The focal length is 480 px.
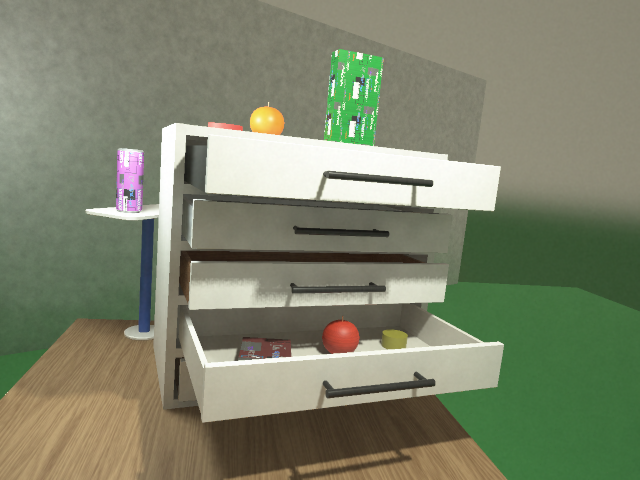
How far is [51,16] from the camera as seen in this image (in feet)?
9.04

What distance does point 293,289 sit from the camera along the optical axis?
0.75m

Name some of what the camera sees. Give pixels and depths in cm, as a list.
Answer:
- can (129,180): 99.4 cm
- box (353,97): 88.5 cm

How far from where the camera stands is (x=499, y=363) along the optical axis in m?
0.77

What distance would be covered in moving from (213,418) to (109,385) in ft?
1.28

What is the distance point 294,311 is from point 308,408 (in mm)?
299

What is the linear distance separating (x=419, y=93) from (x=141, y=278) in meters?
4.39

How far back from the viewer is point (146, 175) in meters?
3.27

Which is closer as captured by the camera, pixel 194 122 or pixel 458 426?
pixel 458 426

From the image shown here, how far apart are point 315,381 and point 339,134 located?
46.1 centimetres

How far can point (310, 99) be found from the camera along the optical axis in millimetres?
4052

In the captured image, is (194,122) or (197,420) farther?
(194,122)

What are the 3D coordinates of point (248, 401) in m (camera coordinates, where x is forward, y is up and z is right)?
(0.611, -0.207, -0.092)

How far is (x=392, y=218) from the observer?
84.3cm

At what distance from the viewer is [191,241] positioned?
0.72 metres

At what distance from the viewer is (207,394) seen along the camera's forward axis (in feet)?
1.93

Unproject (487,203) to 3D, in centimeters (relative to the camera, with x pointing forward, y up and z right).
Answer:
(78.4, 6.0, 27.6)

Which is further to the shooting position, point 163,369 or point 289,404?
point 163,369
